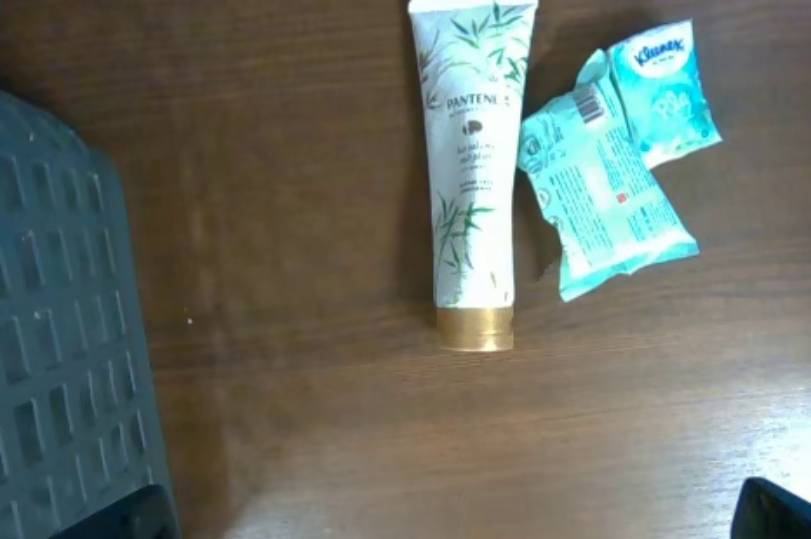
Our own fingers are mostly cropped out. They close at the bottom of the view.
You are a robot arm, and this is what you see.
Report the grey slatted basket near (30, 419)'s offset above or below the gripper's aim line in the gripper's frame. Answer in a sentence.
Go 76 mm down.
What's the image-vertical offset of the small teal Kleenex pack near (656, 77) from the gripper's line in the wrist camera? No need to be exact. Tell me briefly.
Just 52 mm up.
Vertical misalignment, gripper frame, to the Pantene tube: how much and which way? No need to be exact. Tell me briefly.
Around 75 mm up, I think.
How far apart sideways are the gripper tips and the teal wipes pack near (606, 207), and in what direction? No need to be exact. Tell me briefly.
85 mm to the right.
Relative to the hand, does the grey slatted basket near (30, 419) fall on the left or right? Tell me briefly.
Hmm, left.
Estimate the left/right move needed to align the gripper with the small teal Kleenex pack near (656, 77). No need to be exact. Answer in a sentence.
That's 113 mm to the right.
